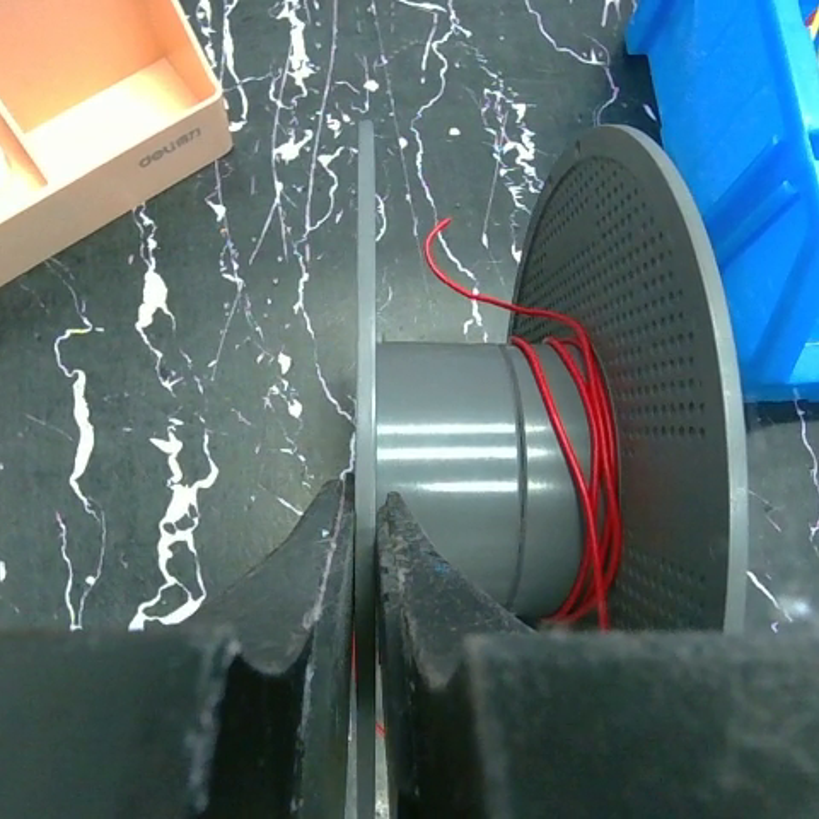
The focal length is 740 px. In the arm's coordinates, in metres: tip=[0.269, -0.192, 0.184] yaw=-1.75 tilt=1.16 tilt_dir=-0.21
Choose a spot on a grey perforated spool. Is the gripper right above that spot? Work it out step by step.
Grey perforated spool: pixel (616, 268)
Where the gripper would land: (343, 568)
Offset right in the picture ~ 0.061 m
Offset up in the picture ~ 0.059 m
Picture right, in the arm's axes = (cos(yaw), sin(yaw)) = (cos(-1.75), sin(-1.75)) = (-0.178, -0.984)
Picture up, in the arm's axes = (-sin(yaw), cos(yaw)) = (0.984, -0.178)
Move = offset right * picture right + offset up * picture up = 0.061 * (-0.178, -0.984) + 0.059 * (0.984, -0.178) = (0.047, -0.071) m
New position = tip + move = (0.269, -0.192) + (0.047, -0.071) = (0.316, -0.263) m
Distance to move = sqrt(0.047**2 + (-0.071)**2) = 0.085 m
Lined up (within 0.02 m)? 0.085 >= 0.02, so no
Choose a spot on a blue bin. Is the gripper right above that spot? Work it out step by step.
Blue bin: pixel (727, 46)
Where the gripper would land: (343, 568)
Offset right in the picture ~ 0.151 m
Offset up in the picture ~ 0.201 m
Picture right, in the arm's axes = (cos(yaw), sin(yaw)) = (cos(-1.75), sin(-1.75)) = (-0.178, -0.984)
Picture up, in the arm's axes = (-sin(yaw), cos(yaw)) = (0.984, -0.178)
Move = offset right * picture right + offset up * picture up = 0.151 * (-0.178, -0.984) + 0.201 * (0.984, -0.178) = (0.171, -0.184) m
New position = tip + move = (0.269, -0.192) + (0.171, -0.184) = (0.440, -0.376) m
Distance to move = sqrt(0.171**2 + (-0.184)**2) = 0.251 m
Lined up (within 0.02 m)? 0.251 >= 0.02, so no
